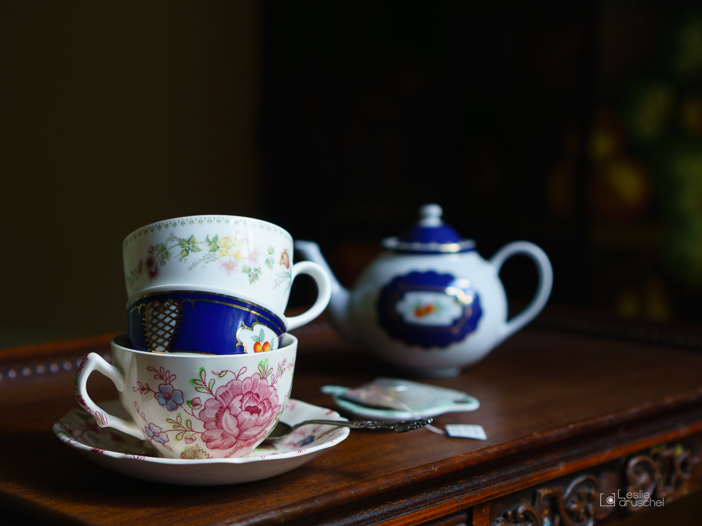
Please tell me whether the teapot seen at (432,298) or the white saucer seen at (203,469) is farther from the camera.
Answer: teapot
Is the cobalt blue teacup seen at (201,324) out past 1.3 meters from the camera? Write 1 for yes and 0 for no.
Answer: 0
